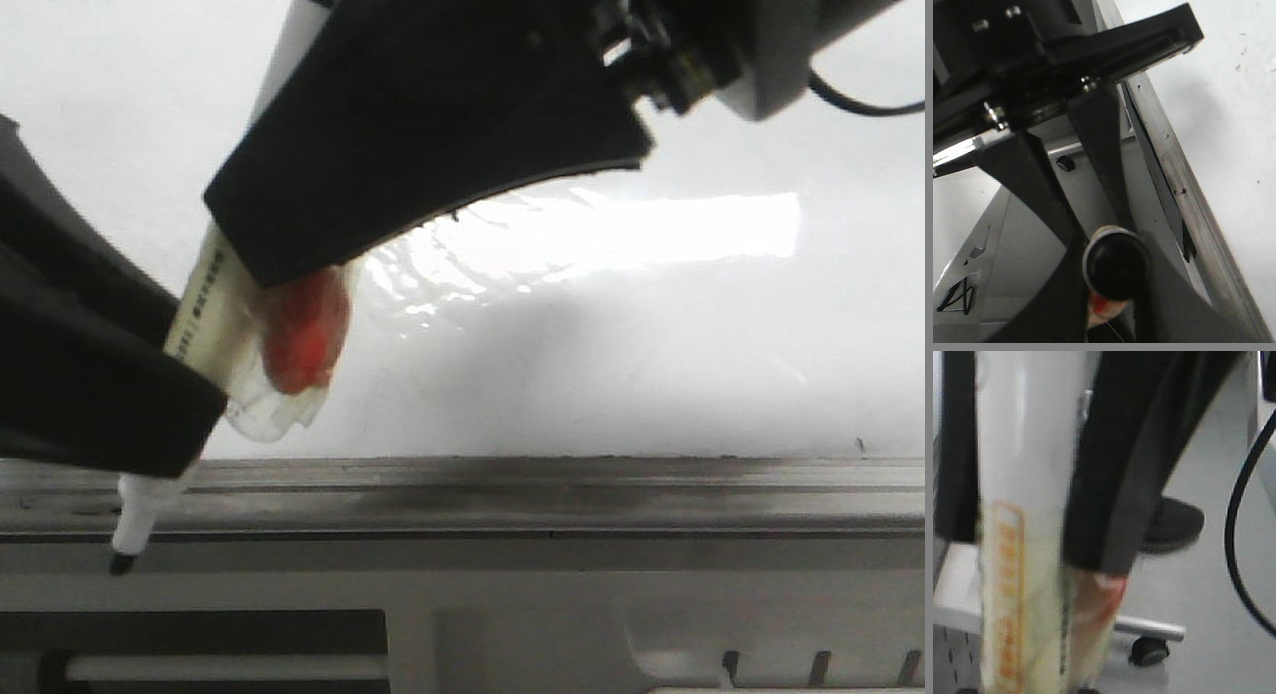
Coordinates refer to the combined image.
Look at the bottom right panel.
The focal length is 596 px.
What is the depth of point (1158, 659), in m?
1.179
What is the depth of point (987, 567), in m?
0.099
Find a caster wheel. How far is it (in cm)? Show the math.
Position in the image: (1149, 650)
Endpoints: (1131, 652), (1168, 652)
Apparent size = 1168 - 1131 = 37 px
Physical size: about 7.2 cm
Depth = focal length * physical size / apparent size = 596 * 7.2 / 37 = 116.0 cm
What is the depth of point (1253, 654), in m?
1.206
